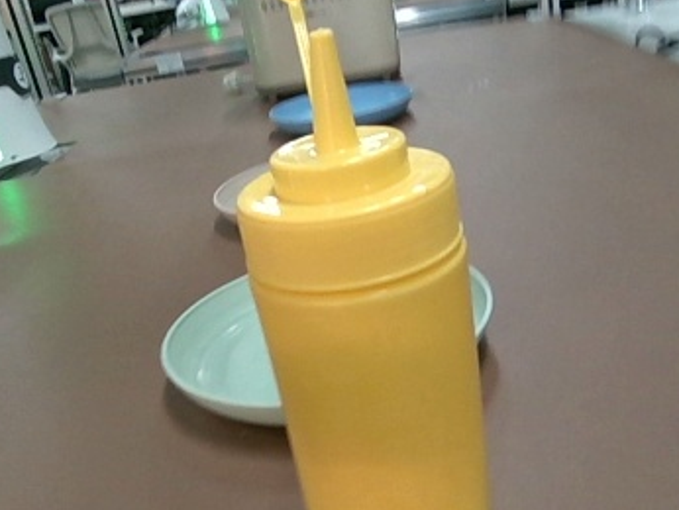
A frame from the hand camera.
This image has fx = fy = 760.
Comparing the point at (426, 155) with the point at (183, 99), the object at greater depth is the point at (183, 99).
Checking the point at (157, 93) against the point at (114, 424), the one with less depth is the point at (114, 424).
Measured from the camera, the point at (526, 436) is 36cm away.
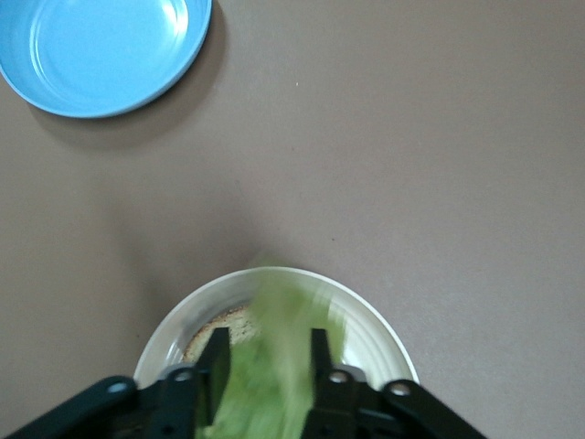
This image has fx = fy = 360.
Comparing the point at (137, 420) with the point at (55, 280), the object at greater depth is the point at (55, 280).
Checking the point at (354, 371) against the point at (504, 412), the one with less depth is the point at (354, 371).
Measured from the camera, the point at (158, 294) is 28cm away.
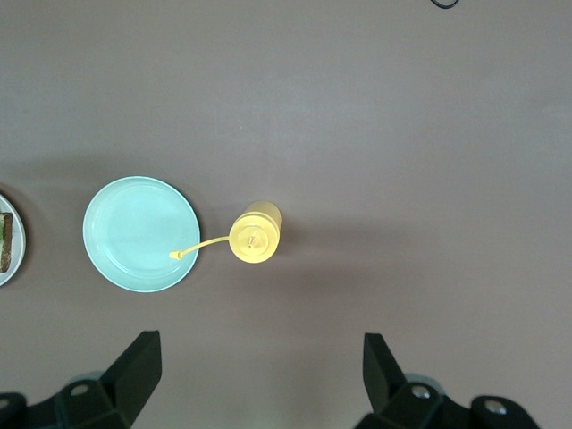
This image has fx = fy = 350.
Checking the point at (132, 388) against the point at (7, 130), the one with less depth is the point at (132, 388).
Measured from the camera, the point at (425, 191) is 58cm away.
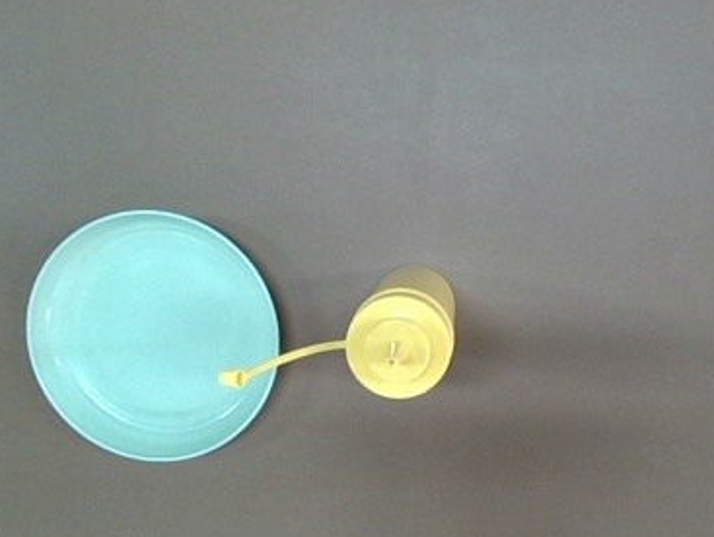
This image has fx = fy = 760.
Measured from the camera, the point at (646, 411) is 58cm away.
